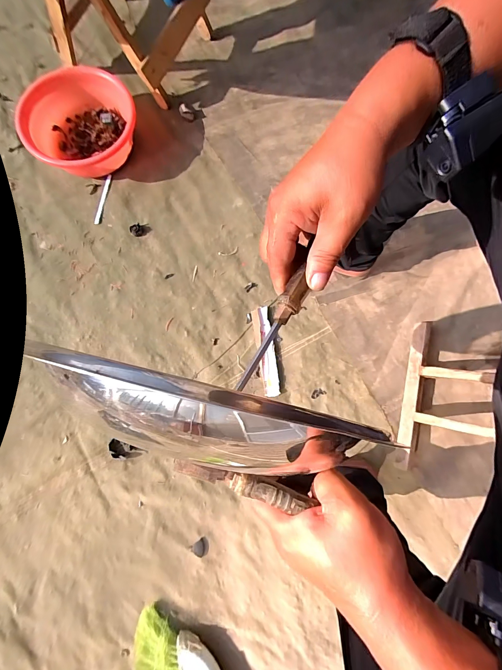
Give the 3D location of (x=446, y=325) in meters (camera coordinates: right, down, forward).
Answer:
(0.458, -0.022, 0.696)

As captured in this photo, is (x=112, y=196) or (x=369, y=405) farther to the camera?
(x=112, y=196)

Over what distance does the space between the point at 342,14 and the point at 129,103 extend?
2.147ft

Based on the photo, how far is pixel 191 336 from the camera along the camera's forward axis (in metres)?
0.690

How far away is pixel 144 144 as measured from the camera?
0.753 m

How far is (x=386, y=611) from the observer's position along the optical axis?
0.615 feet

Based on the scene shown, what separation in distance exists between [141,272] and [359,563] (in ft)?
2.220

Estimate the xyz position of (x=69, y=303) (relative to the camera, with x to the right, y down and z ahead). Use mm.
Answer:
(-425, -74, 695)

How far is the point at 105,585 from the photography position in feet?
1.958

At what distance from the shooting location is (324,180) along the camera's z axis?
21.1cm

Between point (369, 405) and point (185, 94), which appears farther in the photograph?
point (185, 94)

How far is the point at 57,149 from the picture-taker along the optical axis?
73.4 cm

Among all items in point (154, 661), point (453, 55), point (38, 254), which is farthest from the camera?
point (38, 254)

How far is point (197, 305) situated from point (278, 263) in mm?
475

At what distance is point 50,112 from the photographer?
720 millimetres

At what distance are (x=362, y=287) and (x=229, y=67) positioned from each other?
688 mm

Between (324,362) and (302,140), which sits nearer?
(324,362)

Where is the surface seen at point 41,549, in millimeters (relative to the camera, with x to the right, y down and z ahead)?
(-418, 428, 593)

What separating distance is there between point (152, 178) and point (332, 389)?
0.685 metres

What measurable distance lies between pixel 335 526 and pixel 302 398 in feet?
1.555

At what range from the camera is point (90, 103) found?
2.415 ft

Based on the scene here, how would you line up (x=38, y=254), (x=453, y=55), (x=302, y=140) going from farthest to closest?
(x=302, y=140) > (x=38, y=254) > (x=453, y=55)

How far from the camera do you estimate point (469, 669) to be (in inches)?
6.74
